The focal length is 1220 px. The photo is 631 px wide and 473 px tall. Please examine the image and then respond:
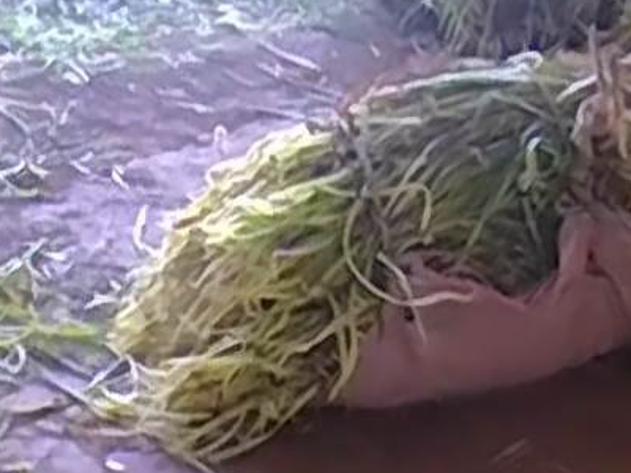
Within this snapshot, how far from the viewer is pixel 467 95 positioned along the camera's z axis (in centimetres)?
149.8

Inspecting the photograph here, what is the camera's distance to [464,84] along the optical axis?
4.962ft

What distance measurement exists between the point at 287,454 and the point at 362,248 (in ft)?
0.796

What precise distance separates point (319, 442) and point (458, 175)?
0.346m

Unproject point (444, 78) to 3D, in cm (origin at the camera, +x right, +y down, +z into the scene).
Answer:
(16.1, -19.9, 152.0)

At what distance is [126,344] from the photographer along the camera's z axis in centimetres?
155.2

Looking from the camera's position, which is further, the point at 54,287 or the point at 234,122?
the point at 234,122

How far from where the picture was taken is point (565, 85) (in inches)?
60.79

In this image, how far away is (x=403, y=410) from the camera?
1.460 metres

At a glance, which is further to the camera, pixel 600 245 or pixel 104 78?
pixel 104 78

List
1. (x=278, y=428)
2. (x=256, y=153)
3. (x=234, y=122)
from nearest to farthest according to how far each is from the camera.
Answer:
(x=278, y=428)
(x=256, y=153)
(x=234, y=122)

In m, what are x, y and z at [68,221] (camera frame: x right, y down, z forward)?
(-0.404, -0.025, 2.046)

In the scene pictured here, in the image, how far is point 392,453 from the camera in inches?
53.93

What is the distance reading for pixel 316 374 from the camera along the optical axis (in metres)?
1.347

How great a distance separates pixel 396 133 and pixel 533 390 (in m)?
0.354

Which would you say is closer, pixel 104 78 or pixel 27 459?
pixel 27 459

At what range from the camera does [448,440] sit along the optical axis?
139.9cm

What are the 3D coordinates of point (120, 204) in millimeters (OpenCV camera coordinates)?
(-331, -55, 2115)

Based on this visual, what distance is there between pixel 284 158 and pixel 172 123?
1116mm

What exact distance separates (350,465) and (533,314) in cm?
26.3

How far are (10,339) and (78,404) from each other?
0.535ft

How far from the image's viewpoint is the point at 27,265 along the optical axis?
1.863 metres

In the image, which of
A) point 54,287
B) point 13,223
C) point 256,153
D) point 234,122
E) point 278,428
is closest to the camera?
point 278,428
